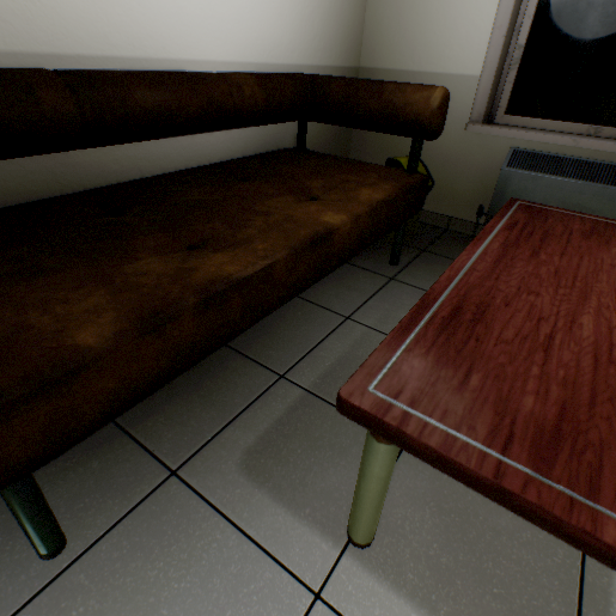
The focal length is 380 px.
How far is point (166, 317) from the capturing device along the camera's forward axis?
0.84 meters

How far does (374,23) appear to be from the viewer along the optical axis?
2533 millimetres

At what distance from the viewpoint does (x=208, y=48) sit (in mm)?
1689

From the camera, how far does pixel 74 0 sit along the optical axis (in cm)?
123

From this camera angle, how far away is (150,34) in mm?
1462

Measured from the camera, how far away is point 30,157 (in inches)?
51.2

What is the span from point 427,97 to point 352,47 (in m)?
1.15

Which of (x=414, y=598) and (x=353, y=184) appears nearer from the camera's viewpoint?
(x=414, y=598)

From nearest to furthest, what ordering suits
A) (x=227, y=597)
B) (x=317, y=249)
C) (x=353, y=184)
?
(x=227, y=597) → (x=317, y=249) → (x=353, y=184)

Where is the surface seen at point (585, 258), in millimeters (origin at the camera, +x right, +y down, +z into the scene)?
(915, -164, 1254)

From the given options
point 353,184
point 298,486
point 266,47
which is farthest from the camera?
point 266,47

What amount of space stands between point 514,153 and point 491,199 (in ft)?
1.06

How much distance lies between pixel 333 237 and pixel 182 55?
1.09m

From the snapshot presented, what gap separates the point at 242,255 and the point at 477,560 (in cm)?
99

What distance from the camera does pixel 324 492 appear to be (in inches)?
43.4

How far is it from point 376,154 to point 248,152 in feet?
4.01

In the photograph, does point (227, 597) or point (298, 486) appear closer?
point (227, 597)

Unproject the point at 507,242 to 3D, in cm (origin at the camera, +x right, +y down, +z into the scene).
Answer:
(70, -23, 134)

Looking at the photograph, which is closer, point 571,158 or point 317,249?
point 317,249

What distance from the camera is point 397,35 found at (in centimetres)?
249

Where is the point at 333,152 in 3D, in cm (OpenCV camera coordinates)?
(19, -118, 284)

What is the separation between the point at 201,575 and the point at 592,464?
0.85 m

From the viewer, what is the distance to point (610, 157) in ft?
7.05
